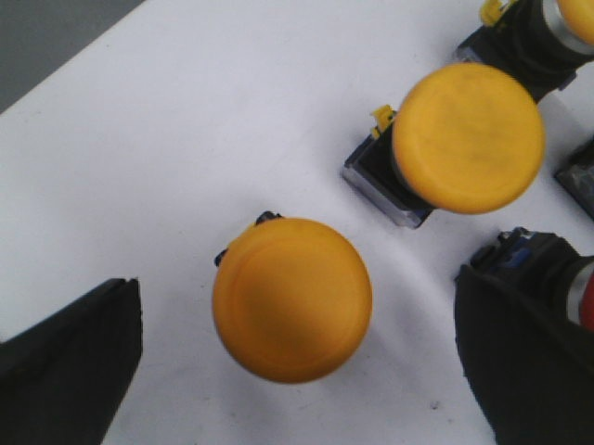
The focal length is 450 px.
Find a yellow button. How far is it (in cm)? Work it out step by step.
Position in the image: (291, 296)
Endpoints: (292, 218), (292, 382)
Size in the image = 382 - 218 = 164 px
Physical size ≈ 3.8 cm
Distance = focal length * physical size / size in the image = 450 * 3.8 / 164 = 10.4 cm
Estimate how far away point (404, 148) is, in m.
0.114
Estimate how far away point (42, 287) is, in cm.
17.5
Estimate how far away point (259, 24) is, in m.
0.190
